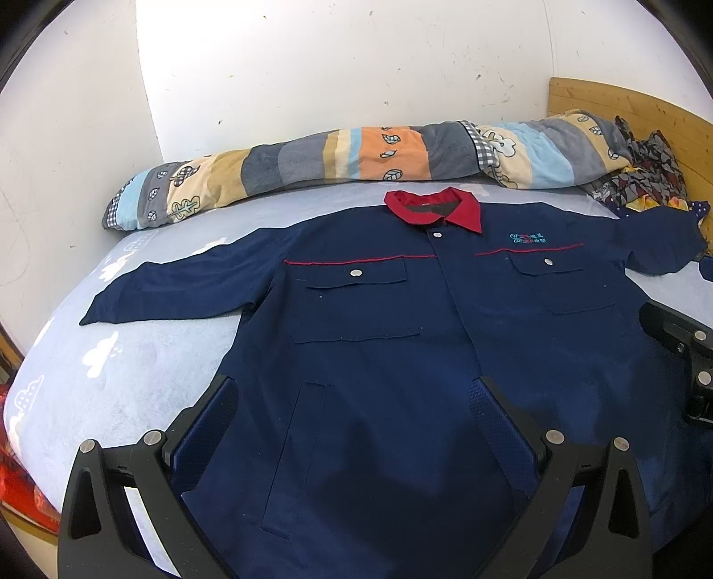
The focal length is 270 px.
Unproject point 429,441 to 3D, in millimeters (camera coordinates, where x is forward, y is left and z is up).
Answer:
(185, -58, -110)

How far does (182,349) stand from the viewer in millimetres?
288

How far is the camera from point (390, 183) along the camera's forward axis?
64.6 cm

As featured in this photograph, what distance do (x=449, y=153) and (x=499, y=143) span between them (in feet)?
0.52

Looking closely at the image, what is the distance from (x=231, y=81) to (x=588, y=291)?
1.38 meters

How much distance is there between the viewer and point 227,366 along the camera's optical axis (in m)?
0.25

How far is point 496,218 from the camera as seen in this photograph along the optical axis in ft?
1.41

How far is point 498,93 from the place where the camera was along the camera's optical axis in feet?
2.88

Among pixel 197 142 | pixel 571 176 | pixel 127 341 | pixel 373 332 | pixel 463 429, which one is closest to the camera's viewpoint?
pixel 463 429

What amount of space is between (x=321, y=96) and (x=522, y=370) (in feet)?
3.92

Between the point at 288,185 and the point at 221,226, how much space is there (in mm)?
211

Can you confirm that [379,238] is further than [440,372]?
Yes

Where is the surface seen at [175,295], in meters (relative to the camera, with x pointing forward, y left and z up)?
(0.374, 0.286, 0.005)

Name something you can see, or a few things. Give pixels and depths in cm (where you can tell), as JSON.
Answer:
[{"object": "rolled striped quilt", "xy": [357, 156], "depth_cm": 61.2}, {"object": "light blue sheet", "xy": [112, 356]}, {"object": "red collar", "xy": [435, 209]}, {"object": "navy work jacket", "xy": [379, 321], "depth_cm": 28.7}]

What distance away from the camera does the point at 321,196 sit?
2.073 ft

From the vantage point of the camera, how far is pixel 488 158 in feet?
1.77

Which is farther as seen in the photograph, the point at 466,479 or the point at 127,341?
the point at 127,341

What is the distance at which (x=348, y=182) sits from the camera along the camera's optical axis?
2.237ft
